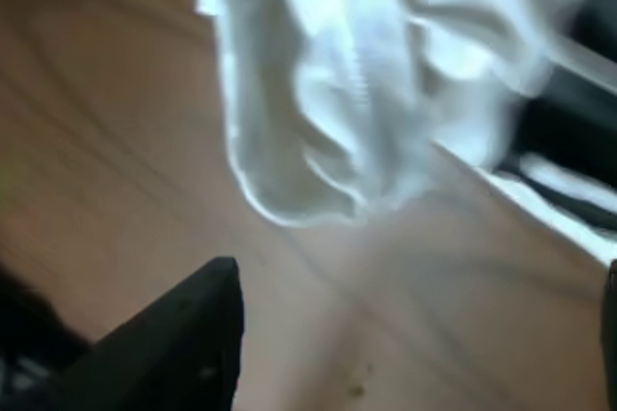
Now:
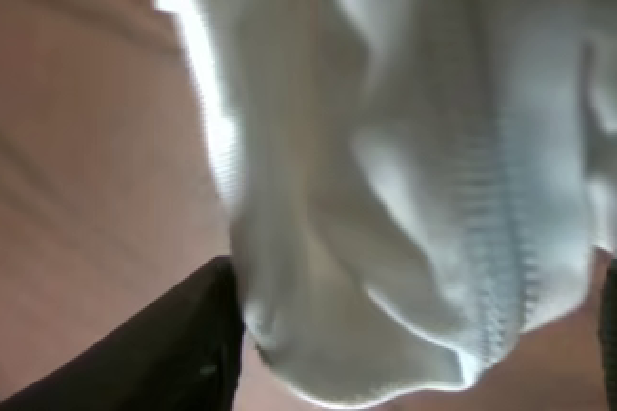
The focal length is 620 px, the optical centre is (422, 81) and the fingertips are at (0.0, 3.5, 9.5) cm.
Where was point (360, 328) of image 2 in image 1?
[302, 181]
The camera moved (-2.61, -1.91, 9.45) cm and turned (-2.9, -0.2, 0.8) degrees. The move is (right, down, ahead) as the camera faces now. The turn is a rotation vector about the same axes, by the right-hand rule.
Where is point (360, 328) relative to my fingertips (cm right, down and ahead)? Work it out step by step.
Match in image 1: (302, 181)
Lens distortion: small
Corrected for the turn = (302, 181) rotated by (2.9, 0.2, -0.8) degrees = (306, 151)
Parallax in y = 151 - 328 = -177 px
Pixels from centre = 151 - 81 = 70 px
Depth = (focal length × move down - pixels from centre × move ahead) / parallax = (620 × (-1.91) - 70 × 9.45) / (-177) = (-1184.2 - 661.5) / (-177) = -1845.7 / (-177) = 10.4 cm
Right of the camera = (x - centre x) × depth / focal length = (360 - 422) × 10.4 / 620 = -1.0 cm
Down from the camera = (y - centre y) × depth / focal length = (328 - 81) × 10.4 / 620 = 4.1 cm
Offset = (right, down, depth) - fingertips = (-1.0, 4.1, 10.4) - (0.0, 3.5, 9.5) = (-1.0, 0.6, 0.9) cm
Is that point where the fingertips would close? maybe
